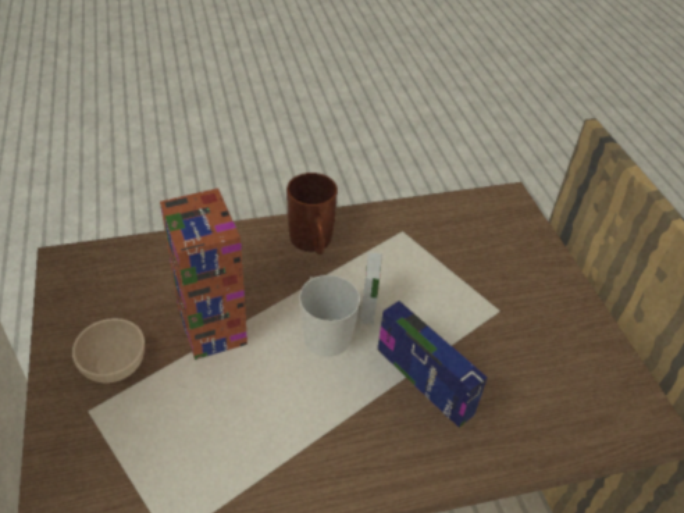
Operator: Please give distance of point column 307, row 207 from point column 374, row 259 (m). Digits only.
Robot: 0.138
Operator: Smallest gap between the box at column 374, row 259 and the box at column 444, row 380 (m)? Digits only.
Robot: 0.035
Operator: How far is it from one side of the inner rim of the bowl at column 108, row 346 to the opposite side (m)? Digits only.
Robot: 0.086
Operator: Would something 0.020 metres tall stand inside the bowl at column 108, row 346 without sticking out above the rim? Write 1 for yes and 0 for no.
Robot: 1
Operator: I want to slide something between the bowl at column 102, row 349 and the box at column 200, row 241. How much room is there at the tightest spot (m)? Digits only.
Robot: 0.058
